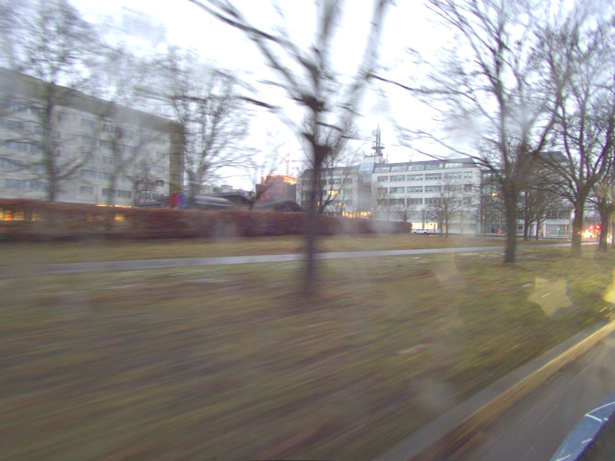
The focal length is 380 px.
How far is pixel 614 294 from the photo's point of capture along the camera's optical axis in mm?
8097

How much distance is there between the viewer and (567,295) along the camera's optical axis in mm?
8113

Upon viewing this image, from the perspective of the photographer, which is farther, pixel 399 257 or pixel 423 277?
pixel 399 257

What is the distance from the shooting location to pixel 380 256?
1629cm

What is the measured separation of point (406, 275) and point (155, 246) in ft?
39.8

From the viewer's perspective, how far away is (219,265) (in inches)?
435

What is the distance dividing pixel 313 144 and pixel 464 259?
39.0ft

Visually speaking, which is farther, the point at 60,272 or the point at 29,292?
the point at 60,272

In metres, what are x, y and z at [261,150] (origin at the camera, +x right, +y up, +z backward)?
(-3.45, 5.76, -28.10)

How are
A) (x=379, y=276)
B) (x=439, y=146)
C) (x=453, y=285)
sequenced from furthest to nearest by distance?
(x=439, y=146), (x=379, y=276), (x=453, y=285)

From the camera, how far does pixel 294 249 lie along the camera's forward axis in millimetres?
18410

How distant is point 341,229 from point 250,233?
16520 mm

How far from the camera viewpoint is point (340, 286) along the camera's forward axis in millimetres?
8292

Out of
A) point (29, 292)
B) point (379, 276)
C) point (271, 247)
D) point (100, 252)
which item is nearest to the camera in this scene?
point (29, 292)

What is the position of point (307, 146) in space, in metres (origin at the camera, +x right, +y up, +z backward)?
(0.00, 1.50, -7.10)

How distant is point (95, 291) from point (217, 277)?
9.14ft

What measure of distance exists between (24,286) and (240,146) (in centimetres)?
2159

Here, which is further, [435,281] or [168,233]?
[168,233]

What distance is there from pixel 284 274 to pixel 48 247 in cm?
1148

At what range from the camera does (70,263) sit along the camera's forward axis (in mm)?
10551

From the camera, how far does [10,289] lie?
6822mm

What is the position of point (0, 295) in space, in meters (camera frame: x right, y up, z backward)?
(-5.24, -1.07, -6.31)

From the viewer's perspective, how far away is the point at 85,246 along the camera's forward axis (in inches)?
646
